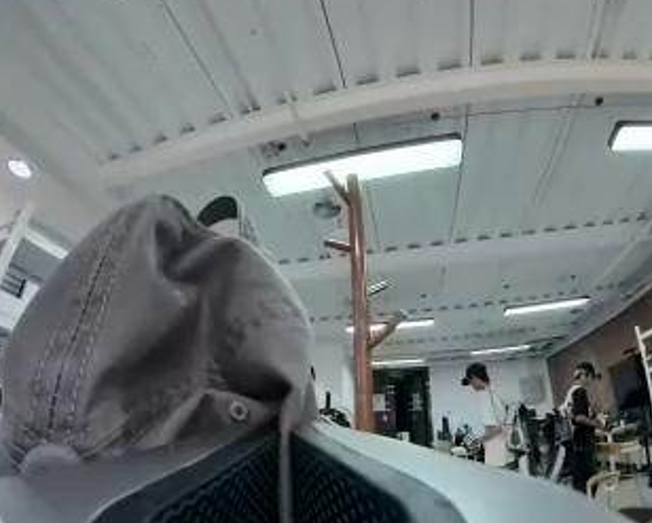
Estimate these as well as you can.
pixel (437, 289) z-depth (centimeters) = 446
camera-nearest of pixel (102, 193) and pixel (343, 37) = pixel (343, 37)
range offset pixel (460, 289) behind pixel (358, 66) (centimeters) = 277
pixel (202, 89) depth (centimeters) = 176
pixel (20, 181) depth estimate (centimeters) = 224
